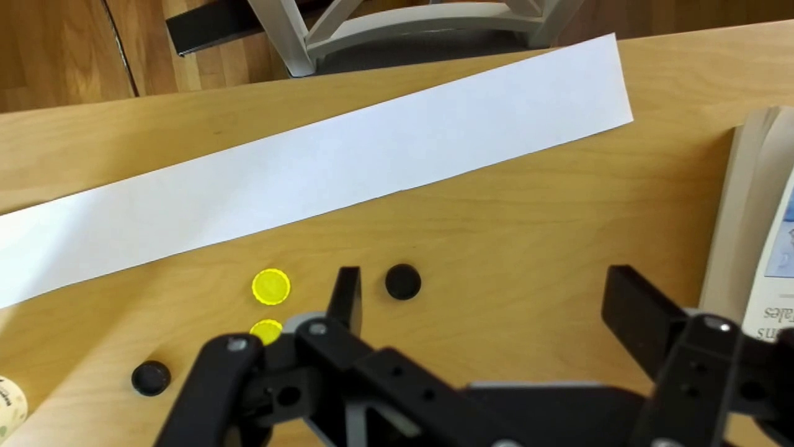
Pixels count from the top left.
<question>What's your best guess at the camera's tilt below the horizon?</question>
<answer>81°.</answer>
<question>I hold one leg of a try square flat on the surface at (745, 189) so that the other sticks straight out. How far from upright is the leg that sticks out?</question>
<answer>88°.</answer>
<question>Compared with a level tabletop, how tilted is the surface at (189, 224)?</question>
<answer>0°.</answer>
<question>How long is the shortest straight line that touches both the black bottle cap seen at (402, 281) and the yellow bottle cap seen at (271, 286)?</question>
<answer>8 cm.</answer>
